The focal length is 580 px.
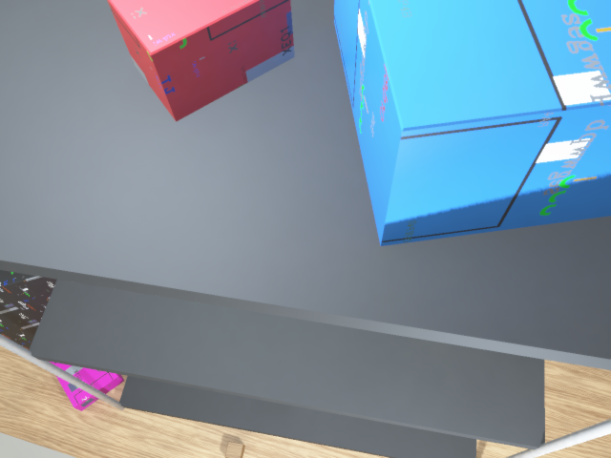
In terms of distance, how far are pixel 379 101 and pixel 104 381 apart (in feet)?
2.250

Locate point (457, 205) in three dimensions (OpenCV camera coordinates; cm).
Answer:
(7.0, -1.1, 26.8)

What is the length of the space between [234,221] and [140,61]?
0.109m

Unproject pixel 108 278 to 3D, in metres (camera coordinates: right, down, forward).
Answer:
(-0.101, 0.025, 0.297)

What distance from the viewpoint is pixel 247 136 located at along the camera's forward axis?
13.11 inches

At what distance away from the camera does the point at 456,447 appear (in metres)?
0.757

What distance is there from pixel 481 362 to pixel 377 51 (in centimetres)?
38.3

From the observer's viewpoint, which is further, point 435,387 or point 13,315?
point 13,315

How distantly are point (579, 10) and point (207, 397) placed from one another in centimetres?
69.3

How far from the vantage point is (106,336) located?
1.845 feet

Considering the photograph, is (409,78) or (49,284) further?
(49,284)

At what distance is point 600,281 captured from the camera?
286 mm

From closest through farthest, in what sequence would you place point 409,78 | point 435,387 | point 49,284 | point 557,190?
point 409,78 → point 557,190 → point 435,387 → point 49,284

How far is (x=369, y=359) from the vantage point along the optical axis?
54.3 cm

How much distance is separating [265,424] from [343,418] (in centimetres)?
10.4

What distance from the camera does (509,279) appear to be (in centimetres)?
28.8

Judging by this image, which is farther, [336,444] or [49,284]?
[336,444]

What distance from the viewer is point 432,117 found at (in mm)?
212

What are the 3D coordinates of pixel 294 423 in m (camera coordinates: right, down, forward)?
(-0.015, 0.260, 0.778)

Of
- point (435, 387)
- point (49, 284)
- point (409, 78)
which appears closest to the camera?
point (409, 78)

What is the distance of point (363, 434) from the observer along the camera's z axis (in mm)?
768

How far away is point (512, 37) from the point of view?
8.96 inches

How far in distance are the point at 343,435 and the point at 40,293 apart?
426 millimetres
